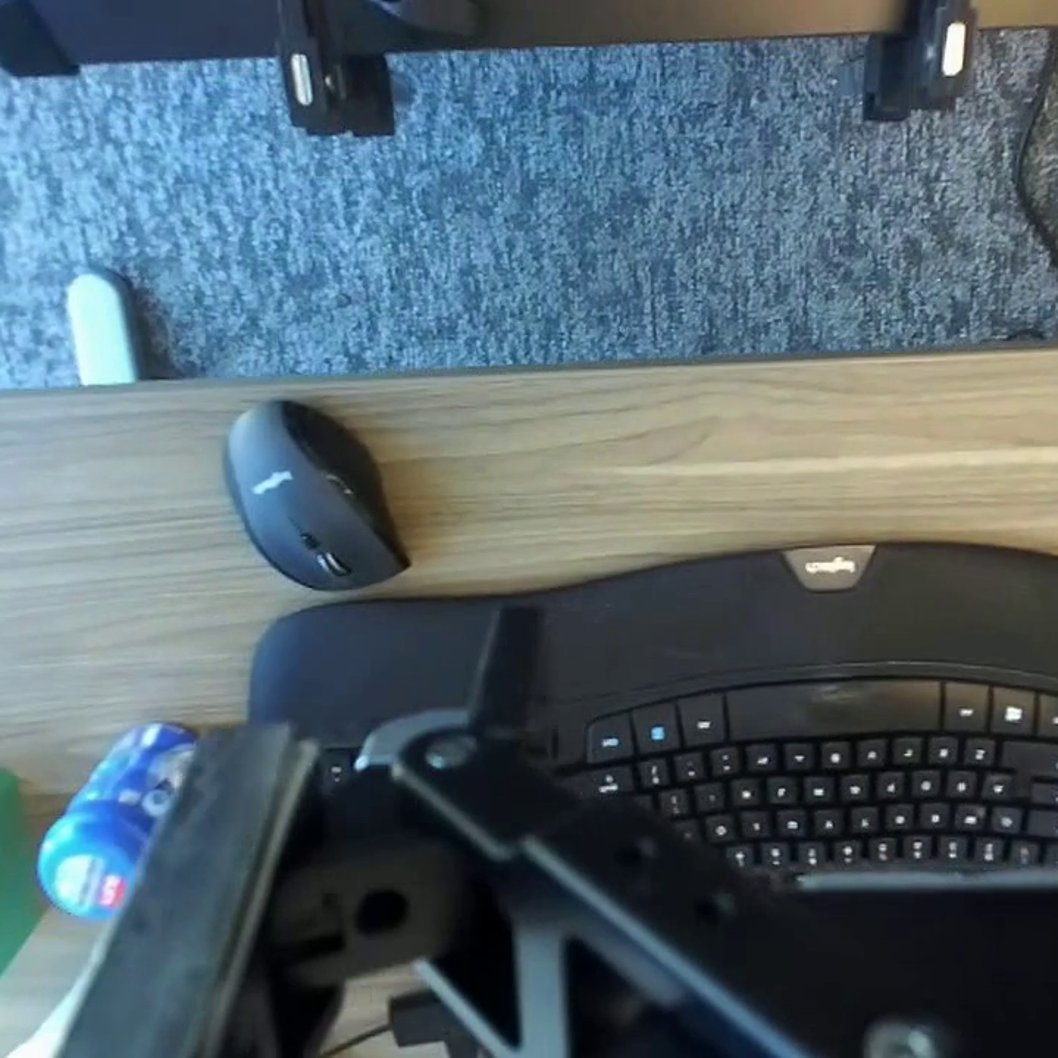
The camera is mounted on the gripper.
<question>What length does the mouse at <303, 472> have?</question>
<answer>Approx. 0.096m</answer>
<question>Estimate the camera's range to the keyboard at <845, 703>.</question>
<answer>Approx. 0.545m</answer>
<question>need width of the mouse at <303, 472></question>
<answer>Approx. 0.068m</answer>
<question>From this vantage point, how far off is the mouse at <303, 472>?</question>
<answer>Approx. 0.504m</answer>
